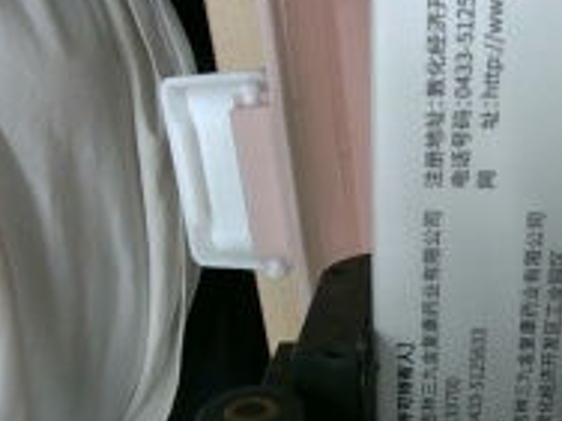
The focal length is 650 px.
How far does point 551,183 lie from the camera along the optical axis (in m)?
0.072

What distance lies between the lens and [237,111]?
0.135m

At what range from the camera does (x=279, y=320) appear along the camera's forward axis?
0.275 meters

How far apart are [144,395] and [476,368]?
287mm

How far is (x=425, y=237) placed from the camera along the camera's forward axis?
0.253 feet

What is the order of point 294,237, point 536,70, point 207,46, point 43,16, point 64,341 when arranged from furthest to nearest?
1. point 207,46
2. point 64,341
3. point 43,16
4. point 294,237
5. point 536,70

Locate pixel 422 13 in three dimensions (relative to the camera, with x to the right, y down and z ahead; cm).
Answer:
(1.6, -2.1, 7.1)

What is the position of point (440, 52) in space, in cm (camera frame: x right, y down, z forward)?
(1.8, -1.8, 7.2)

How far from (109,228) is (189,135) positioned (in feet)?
0.462

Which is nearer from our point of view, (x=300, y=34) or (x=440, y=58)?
(x=440, y=58)

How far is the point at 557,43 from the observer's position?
0.068 m

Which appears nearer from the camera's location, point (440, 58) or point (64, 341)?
point (440, 58)

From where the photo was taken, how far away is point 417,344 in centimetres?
8.1

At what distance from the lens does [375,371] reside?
0.267 ft

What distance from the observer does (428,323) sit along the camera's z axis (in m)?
0.080

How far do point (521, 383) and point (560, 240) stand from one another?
2.0 centimetres

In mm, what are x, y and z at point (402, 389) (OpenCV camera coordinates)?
(16, 23, 83)

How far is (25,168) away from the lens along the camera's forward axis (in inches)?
10.24

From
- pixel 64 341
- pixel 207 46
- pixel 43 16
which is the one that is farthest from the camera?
pixel 207 46

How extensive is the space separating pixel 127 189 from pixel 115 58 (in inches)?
2.11

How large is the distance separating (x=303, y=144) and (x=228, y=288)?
22.2cm

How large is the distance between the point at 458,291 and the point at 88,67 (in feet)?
0.741

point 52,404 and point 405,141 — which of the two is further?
point 52,404
